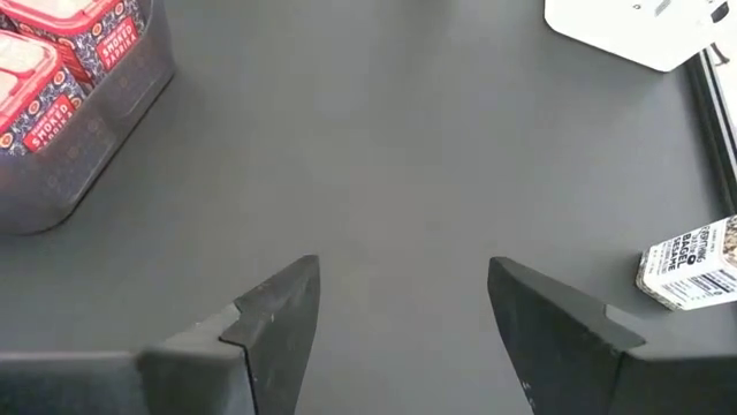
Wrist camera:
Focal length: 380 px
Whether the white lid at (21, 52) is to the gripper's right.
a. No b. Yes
a. No
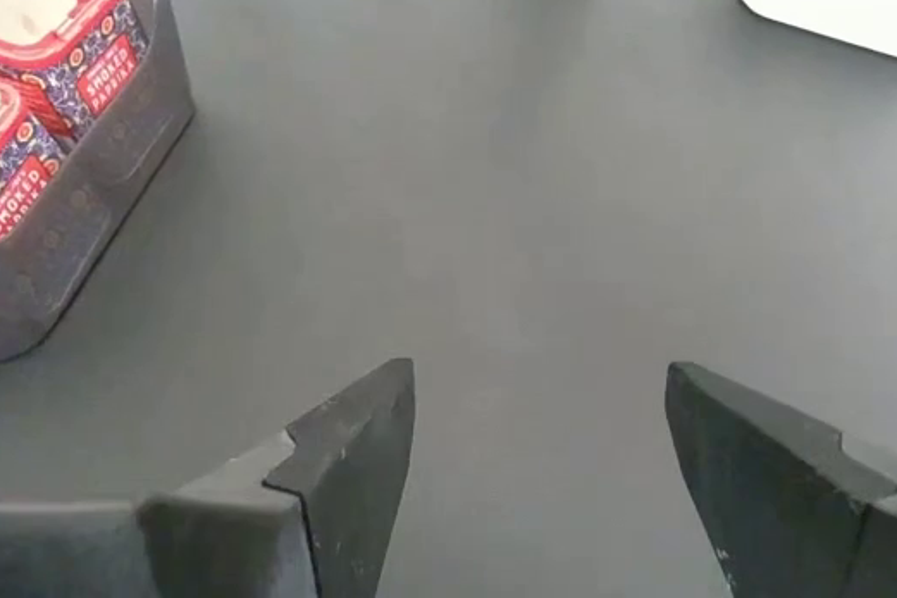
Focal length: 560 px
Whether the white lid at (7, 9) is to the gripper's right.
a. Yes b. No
b. No
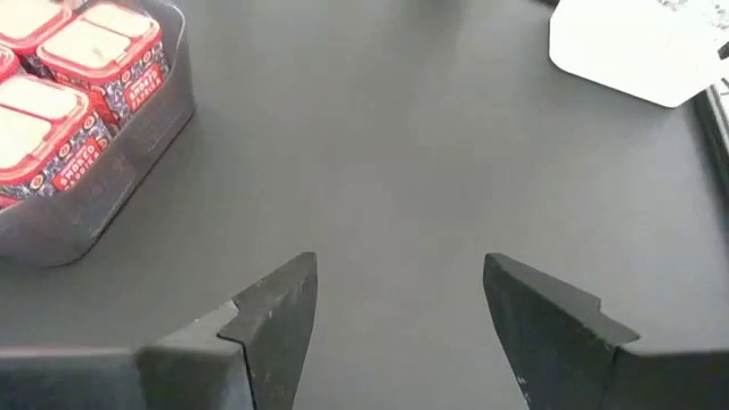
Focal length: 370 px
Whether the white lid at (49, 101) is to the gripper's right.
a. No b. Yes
a. No
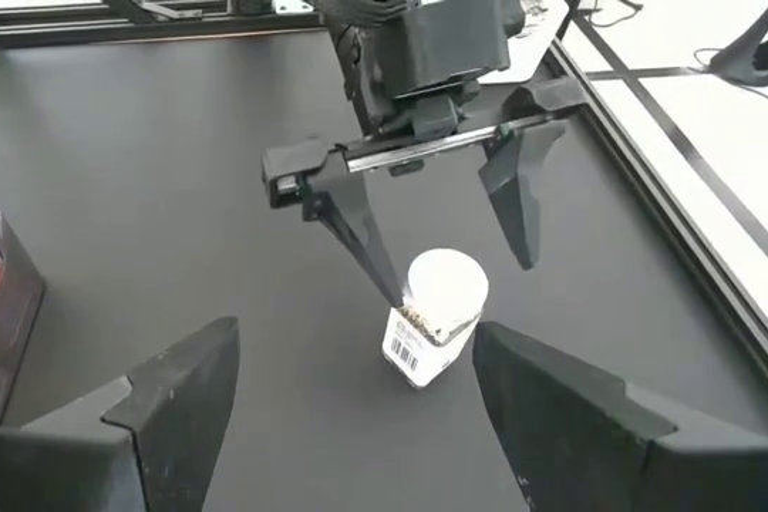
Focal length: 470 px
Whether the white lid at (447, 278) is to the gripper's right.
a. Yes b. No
a. Yes
